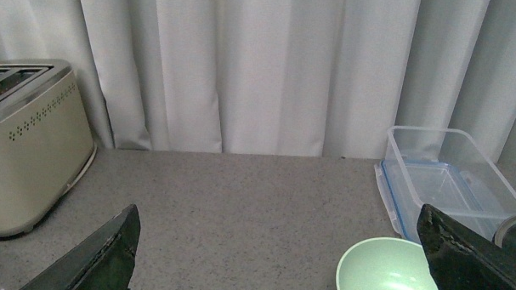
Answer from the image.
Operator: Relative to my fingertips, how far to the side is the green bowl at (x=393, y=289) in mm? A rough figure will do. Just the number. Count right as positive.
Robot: +165
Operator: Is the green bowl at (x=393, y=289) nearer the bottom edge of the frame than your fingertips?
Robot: yes
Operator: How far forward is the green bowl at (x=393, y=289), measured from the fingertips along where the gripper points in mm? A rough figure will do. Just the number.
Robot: 174
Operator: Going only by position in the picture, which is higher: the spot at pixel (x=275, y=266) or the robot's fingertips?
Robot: the robot's fingertips
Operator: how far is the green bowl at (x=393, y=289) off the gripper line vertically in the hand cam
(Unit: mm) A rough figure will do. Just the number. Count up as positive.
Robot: -280
